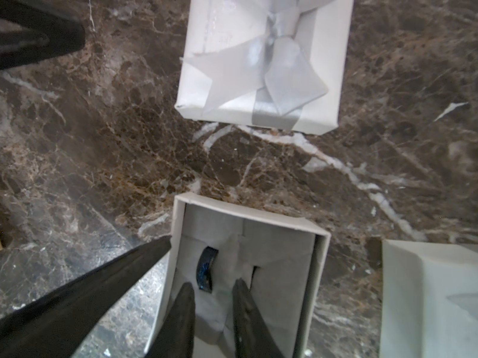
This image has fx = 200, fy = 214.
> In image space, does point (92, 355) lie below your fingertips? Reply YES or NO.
YES.
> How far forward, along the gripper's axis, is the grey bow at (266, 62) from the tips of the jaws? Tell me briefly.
That'd be 3 centimetres.
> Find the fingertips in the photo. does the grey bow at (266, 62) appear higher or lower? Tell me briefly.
In the photo, the grey bow at (266, 62) appears higher than the fingertips.
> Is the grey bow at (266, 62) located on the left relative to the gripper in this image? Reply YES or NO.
NO
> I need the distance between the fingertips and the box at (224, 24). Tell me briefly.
The gap is 11 centimetres.
